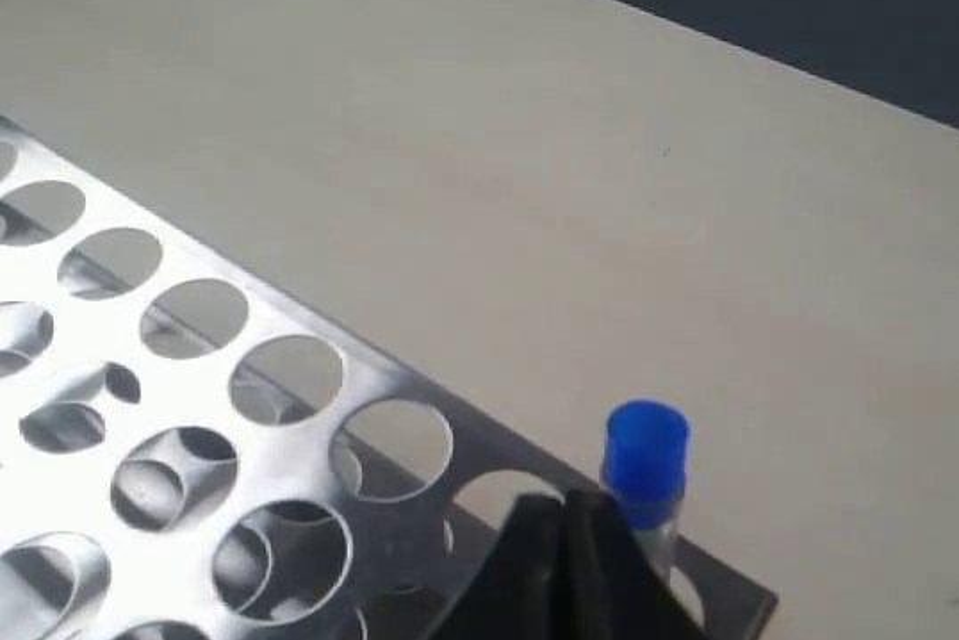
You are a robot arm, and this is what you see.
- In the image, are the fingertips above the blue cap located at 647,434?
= no
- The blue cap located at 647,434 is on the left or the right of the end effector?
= right
